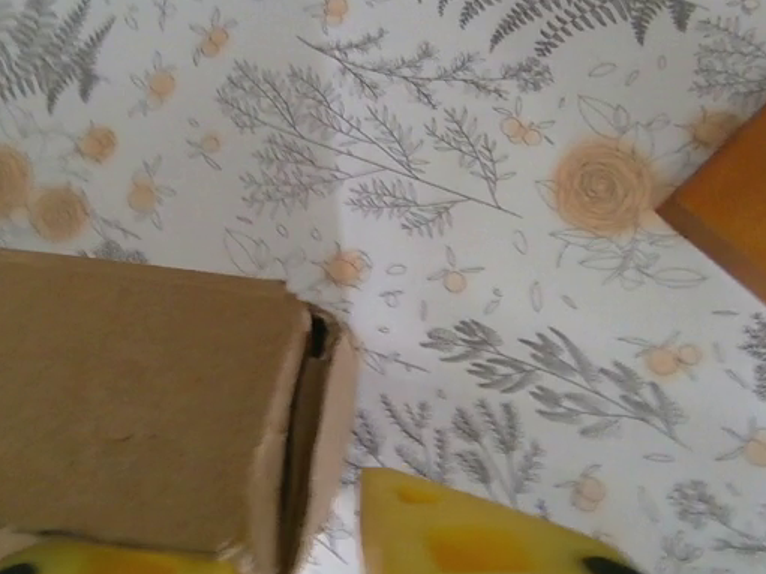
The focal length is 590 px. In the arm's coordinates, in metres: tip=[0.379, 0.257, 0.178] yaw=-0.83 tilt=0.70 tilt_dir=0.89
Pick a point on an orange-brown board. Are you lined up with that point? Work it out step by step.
Orange-brown board: pixel (729, 216)
Going straight down, the gripper lands at: (350, 451)
Offset right in the image ≈ 0.156 m
Offset up in the image ≈ 0.088 m
Image right, in the arm's axes = (cos(yaw), sin(yaw)) = (cos(-0.83), sin(-0.83)) = (0.675, -0.738)
Image up, in the arm's axes = (-sin(yaw), cos(yaw)) = (0.738, 0.675)
Move = offset right × image right + offset up × image up = 0.156 × (0.675, -0.738) + 0.088 × (0.738, 0.675) = (0.170, -0.056) m
New position = tip + move = (0.379, 0.257) + (0.170, -0.056) = (0.549, 0.201) m
Distance to move = √(0.170² + (-0.056)²) = 0.179 m
Lined up (within 0.02 m)? 0.179 ≥ 0.02, so no
